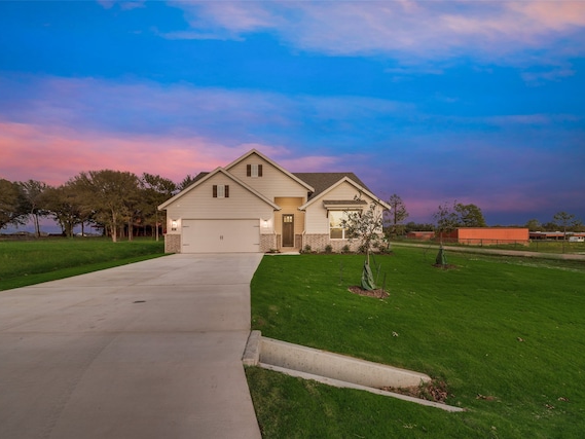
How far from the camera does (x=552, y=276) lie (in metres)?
15.4

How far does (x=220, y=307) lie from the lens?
7217mm

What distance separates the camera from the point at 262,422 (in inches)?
125

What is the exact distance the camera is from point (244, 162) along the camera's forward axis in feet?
80.5

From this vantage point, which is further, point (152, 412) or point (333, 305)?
point (333, 305)

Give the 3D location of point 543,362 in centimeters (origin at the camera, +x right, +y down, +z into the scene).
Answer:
(545, 311, 672)

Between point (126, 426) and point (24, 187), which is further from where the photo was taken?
point (24, 187)

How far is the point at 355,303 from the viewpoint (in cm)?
896

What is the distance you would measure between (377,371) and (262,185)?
2030 centimetres

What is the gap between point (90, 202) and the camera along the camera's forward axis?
4788 cm

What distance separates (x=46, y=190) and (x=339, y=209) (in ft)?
200

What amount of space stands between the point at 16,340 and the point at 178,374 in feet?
11.4

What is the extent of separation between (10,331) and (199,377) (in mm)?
4443

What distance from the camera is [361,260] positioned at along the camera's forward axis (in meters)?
19.0

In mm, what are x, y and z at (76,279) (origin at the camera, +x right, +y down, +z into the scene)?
(-8234, 2275, 11163)

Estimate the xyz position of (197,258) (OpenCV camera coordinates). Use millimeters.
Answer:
(-5806, 2395, 18171)

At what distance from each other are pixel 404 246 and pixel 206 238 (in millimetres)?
23736

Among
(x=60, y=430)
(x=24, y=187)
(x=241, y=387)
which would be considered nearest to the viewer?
(x=60, y=430)

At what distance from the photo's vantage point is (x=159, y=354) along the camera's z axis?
4603 mm

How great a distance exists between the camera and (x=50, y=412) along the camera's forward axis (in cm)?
314

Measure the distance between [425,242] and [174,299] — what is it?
4458 centimetres

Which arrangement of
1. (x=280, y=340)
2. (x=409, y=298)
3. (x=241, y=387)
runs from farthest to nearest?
(x=409, y=298) → (x=280, y=340) → (x=241, y=387)
